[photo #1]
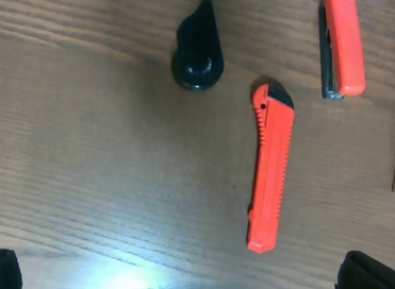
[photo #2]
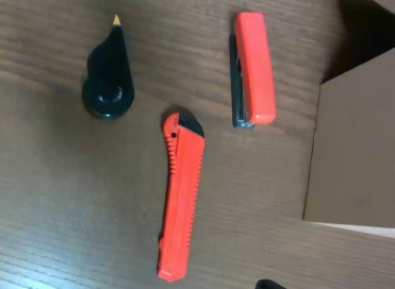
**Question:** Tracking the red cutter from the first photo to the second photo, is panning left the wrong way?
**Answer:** no

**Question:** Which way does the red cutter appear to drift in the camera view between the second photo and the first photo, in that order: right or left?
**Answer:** right

